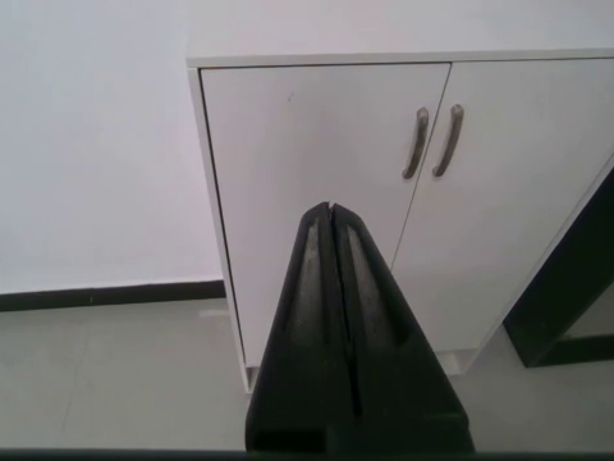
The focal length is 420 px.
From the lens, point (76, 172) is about 76 cm away.
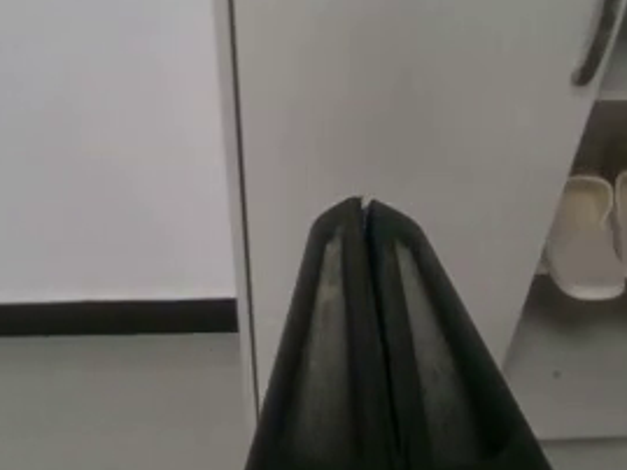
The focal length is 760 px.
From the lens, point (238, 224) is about 55 cm away.
